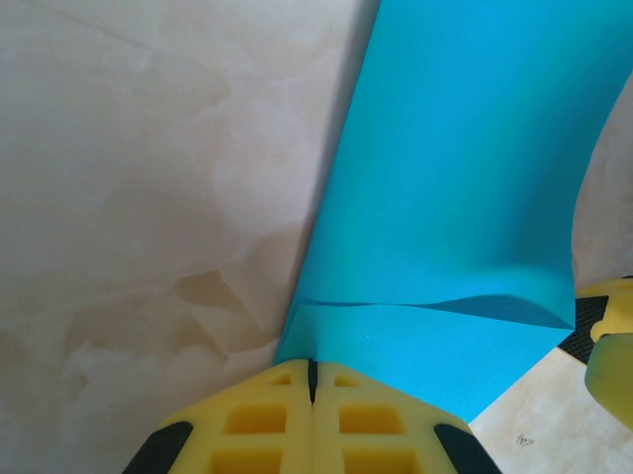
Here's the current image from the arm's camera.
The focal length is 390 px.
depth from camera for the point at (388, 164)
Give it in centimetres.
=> about 9.3 centimetres
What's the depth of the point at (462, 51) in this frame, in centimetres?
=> about 9.5 centimetres
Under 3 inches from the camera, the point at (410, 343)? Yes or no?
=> no
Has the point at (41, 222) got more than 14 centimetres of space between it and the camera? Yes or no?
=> no
